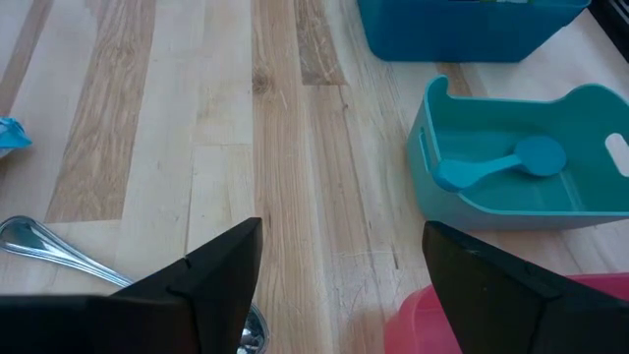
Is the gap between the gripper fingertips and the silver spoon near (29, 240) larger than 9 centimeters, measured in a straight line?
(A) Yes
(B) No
(A)
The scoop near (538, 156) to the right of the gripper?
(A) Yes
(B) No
(A)
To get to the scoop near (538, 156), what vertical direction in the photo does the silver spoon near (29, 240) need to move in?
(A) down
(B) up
(B)
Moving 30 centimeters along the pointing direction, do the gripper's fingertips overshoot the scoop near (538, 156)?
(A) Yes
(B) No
(A)
